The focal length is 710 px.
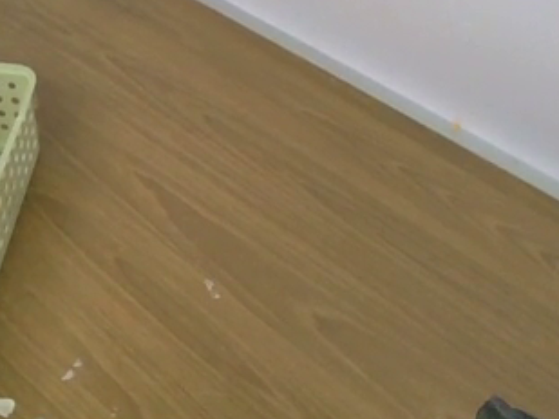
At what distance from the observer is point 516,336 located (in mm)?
540

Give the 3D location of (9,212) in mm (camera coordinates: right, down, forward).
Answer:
(-207, 2, 522)

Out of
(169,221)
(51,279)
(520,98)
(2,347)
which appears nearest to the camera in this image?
(2,347)

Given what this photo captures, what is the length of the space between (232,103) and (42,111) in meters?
0.18

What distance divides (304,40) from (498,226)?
274mm

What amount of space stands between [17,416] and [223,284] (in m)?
0.18

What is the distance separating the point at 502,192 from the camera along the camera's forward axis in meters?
0.63

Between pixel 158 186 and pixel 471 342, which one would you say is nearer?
pixel 471 342

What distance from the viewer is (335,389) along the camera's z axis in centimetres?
49.6

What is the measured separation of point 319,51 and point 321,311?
12.03 inches

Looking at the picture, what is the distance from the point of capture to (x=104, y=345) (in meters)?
0.49

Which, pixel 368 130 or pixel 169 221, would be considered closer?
pixel 169 221

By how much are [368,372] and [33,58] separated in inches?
17.04

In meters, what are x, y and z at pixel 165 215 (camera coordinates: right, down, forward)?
(-0.093, 0.005, 0.571)

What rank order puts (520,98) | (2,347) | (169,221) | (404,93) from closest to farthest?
(2,347) < (169,221) < (520,98) < (404,93)

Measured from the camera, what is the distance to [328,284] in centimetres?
54.8

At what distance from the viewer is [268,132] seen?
64.0cm

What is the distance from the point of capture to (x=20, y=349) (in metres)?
0.48

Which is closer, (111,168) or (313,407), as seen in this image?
(313,407)

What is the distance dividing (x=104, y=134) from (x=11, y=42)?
16.6cm

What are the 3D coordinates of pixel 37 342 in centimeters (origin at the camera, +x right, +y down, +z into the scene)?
(-17.3, 9.6, 48.7)

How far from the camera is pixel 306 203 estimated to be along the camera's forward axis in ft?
1.95

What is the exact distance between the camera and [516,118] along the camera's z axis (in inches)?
25.43
